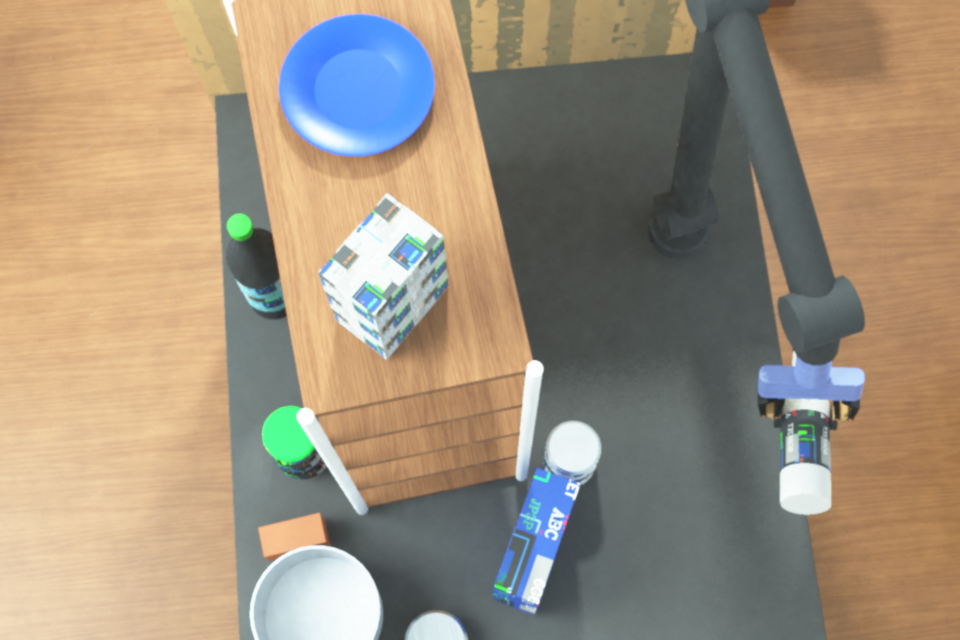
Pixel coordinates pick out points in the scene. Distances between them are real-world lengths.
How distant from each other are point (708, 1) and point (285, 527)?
0.907 meters

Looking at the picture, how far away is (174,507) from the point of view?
2.682 m

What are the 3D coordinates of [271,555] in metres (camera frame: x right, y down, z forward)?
(-0.284, 0.320, 1.893)

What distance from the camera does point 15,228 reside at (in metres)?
2.842

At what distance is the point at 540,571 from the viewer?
5.744ft

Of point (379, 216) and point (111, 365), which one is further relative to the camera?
point (111, 365)

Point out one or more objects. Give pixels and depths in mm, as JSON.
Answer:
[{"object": "can", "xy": [572, 451], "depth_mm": 1872}, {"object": "box", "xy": [535, 541], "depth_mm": 1761}]

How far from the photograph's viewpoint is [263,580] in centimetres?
185.0

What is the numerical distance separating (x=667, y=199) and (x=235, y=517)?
755 millimetres

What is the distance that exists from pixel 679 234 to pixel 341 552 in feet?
2.119

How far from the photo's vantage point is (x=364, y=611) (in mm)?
1920

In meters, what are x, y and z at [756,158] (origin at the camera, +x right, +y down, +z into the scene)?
(0.301, -0.176, 1.516)

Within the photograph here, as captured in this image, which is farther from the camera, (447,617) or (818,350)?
(447,617)

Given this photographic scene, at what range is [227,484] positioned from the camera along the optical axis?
106.05 inches

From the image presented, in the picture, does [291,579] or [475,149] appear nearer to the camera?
[475,149]

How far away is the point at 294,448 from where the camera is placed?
72.59 inches

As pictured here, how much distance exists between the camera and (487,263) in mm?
1405

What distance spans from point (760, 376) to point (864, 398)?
45.18 inches
